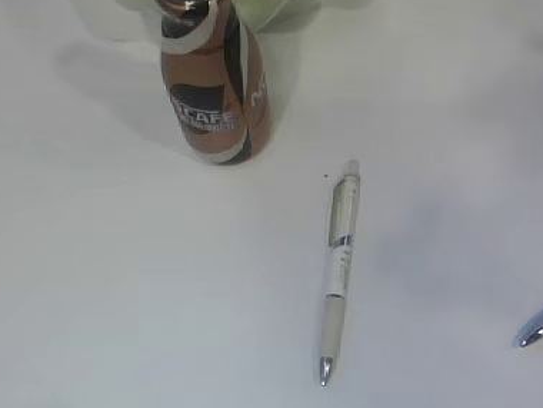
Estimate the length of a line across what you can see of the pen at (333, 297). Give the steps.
Physical size ≈ 14.8 cm
Endpoints: (324, 386), (349, 162)
Size in pixels = √((349 − 324)² + (386 − 162)²) = 225 px
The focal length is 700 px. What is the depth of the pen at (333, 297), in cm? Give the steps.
Depth = focal length × physical size / size in pixels = 700 × 14.8 / 225 = 46.0 cm
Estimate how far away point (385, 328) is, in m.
0.43
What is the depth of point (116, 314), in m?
0.43
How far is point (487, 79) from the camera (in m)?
0.48
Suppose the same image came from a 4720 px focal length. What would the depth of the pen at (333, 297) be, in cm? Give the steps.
Depth = focal length × physical size / size in pixels = 4720 × 14.8 / 225 = 310.5 cm
